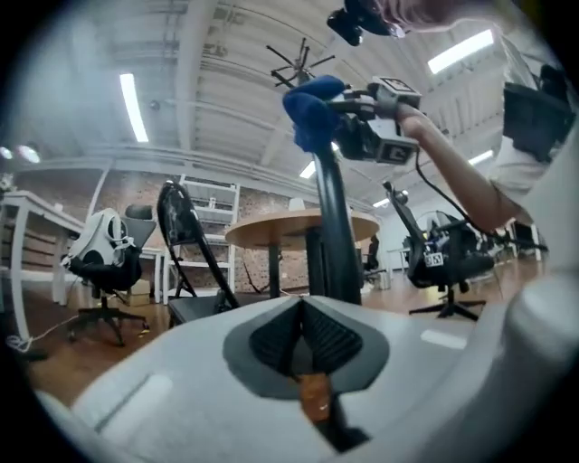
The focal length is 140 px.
Point (x=259, y=127) is less than 1 metre from camera, true? True or false?
=> False.
Along the viewing direction, how far away is point (x=294, y=186)?
=> 3.22 metres.
I wonder if point (x=214, y=176) is further away from the camera than point (x=277, y=186). True or false?
=> False.
From where this photo was taken, how far away is point (x=289, y=164)?
=> 3.00 metres.
Checking: how far is point (x=267, y=258) from my camera right now?
=> 2.61 metres.
What is the distance between point (x=259, y=127) and point (x=214, y=176), measured point to point?
=> 1.41 metres.
What's the camera's distance to point (x=213, y=140)?
=> 2.10 metres.
